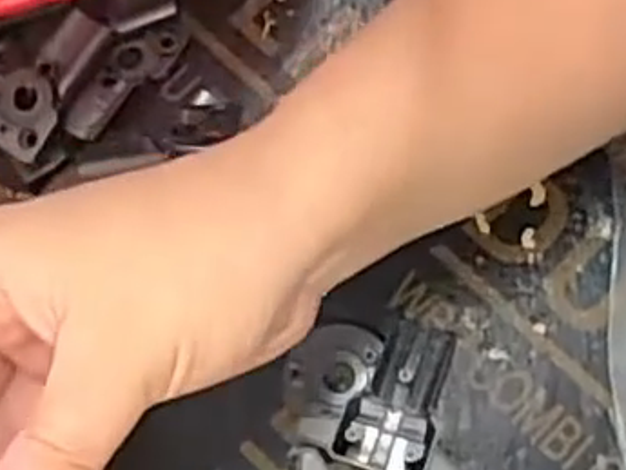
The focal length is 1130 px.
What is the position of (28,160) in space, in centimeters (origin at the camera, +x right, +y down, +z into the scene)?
(-10.6, -2.8, 42.4)

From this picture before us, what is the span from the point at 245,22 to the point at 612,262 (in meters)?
0.170

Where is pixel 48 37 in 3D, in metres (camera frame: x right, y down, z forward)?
(-0.101, -0.076, 0.436)

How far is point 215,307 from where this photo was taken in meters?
0.289

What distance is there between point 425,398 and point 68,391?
0.486 feet

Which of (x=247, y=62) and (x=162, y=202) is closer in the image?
(x=162, y=202)

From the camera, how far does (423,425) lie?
0.385m

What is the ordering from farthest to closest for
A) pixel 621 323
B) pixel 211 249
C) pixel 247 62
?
pixel 247 62 > pixel 621 323 > pixel 211 249

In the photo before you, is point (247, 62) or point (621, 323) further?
point (247, 62)

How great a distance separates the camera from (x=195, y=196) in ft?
0.984

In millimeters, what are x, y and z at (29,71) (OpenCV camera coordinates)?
(-106, -61, 426)

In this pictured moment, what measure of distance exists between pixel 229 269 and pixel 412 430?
0.123 meters

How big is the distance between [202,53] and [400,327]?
134 mm

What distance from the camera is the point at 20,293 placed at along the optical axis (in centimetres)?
29.1

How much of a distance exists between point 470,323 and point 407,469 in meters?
0.059

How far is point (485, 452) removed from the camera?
38.9 cm

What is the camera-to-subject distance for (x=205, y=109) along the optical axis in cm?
42.3

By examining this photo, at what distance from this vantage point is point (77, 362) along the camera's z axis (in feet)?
0.924

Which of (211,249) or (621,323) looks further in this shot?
(621,323)

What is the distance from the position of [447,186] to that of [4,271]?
0.418 ft

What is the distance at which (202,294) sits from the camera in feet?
0.947

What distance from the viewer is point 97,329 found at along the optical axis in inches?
11.09

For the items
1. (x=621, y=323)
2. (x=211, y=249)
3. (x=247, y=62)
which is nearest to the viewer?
(x=211, y=249)
